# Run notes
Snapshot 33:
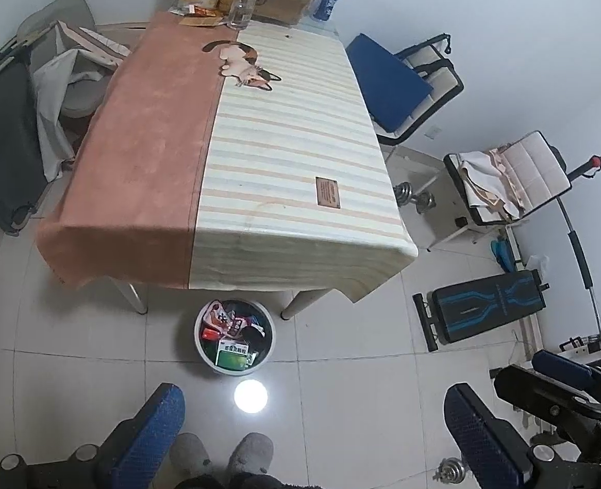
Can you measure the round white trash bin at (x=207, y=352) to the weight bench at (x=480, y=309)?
1.425 metres
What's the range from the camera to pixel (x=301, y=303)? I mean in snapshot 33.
1.094 metres
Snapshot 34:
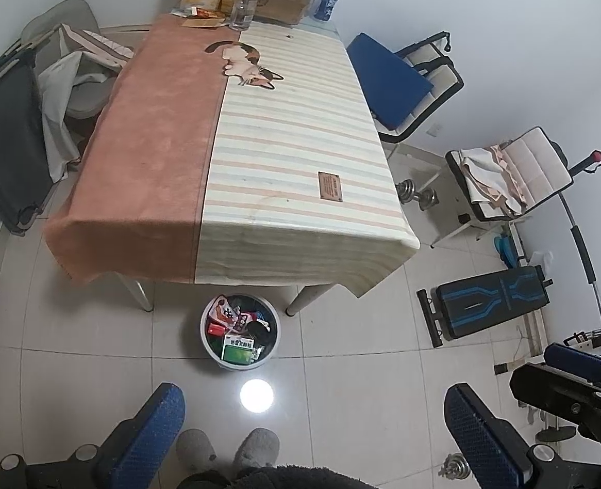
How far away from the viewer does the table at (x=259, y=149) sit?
0.660 metres
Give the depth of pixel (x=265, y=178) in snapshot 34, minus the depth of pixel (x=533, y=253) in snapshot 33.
-1.282 metres
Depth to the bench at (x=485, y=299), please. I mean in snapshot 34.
1.535 metres
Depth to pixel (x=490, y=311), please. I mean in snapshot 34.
1.502 metres
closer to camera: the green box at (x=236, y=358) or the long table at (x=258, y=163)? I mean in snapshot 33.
the long table
